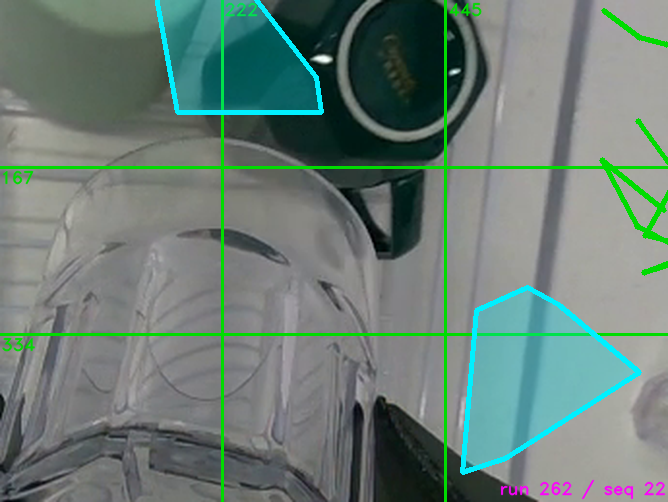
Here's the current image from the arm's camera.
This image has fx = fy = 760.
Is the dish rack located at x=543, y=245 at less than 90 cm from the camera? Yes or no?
Yes
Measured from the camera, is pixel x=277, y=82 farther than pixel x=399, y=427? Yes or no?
Yes
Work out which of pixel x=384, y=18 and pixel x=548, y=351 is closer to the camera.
Pixel x=384, y=18
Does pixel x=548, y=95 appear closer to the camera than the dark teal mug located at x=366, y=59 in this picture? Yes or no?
No
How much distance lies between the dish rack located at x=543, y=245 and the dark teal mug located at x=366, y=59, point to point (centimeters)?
Approximately 22.3 cm
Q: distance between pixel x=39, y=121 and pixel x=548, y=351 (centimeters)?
Approximately 29.7 cm
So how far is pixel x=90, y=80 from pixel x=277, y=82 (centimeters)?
Approximately 6.1 cm
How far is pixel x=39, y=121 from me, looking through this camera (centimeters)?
Approximately 33.3 cm
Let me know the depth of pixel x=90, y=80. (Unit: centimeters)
Approximately 24.2 cm
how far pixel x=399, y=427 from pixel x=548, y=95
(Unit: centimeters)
Approximately 32.8 cm
